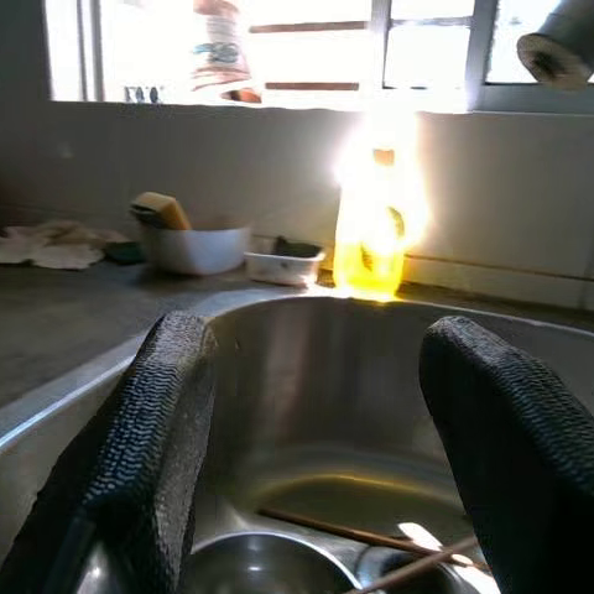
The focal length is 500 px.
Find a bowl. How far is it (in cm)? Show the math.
Position in the image: (185, 253)
Edge pixels: (143, 250), (244, 252)
Size in pixels = √((244 − 143)² + (252 − 250)²) = 101 px
True size ≈ 11.3 cm
Distance from the camera = focal length × true size ÷ size in pixels = 500 × 11.3 ÷ 101 = 55.9 cm
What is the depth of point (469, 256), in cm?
54.7
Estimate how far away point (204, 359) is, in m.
0.09
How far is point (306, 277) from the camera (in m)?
0.55
